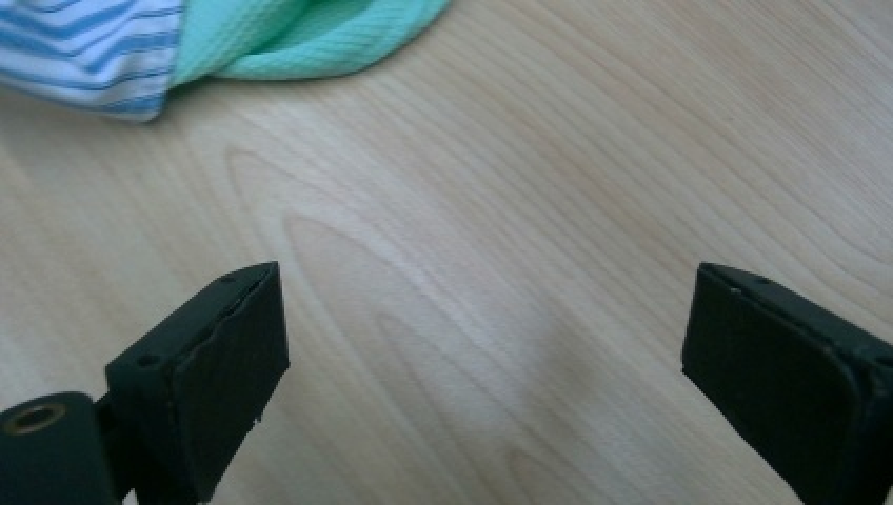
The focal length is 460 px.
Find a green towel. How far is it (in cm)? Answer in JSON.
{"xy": [249, 38], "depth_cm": 13.6}
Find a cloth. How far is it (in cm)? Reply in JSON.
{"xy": [97, 57], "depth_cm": 12.0}
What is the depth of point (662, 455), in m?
0.12
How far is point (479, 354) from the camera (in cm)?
12.6
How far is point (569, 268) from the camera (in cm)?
13.7
